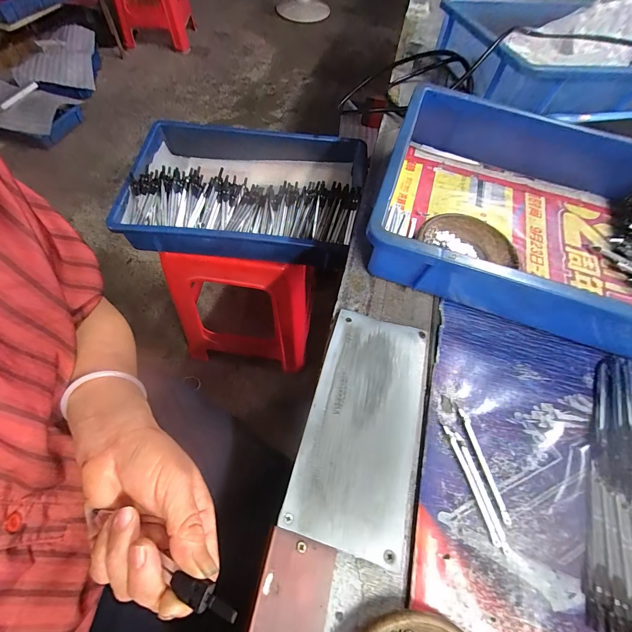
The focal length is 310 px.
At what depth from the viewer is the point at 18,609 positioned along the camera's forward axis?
218mm

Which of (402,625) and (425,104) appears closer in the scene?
(402,625)

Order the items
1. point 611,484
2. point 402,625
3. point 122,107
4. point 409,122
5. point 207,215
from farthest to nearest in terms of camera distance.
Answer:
1. point 122,107
2. point 207,215
3. point 409,122
4. point 611,484
5. point 402,625

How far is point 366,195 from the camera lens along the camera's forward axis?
1.403 ft

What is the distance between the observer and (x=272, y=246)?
0.502m

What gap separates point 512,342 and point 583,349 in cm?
7.5

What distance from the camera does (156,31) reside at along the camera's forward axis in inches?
58.01

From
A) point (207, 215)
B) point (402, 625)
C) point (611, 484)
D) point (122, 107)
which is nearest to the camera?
point (402, 625)

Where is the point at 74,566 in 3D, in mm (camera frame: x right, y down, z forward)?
(-198, 205, 243)

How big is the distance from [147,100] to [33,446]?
1.764 metres

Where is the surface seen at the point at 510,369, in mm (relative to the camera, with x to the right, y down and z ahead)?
(195, 54, 327)

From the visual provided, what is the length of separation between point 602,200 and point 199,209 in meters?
0.606

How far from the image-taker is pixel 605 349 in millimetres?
340

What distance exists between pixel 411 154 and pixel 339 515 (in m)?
0.461

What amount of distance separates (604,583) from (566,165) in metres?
0.464

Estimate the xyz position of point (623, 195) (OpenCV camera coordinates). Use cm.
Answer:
(41.0, -16.2, 43.7)

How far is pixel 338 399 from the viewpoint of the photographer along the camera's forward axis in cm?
28.3

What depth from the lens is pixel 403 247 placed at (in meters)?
0.285

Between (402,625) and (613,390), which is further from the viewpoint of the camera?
(613,390)

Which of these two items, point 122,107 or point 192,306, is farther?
point 122,107

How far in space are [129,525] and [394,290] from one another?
1.008 ft

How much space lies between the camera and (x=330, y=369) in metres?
0.295

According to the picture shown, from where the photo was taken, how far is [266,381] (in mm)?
936
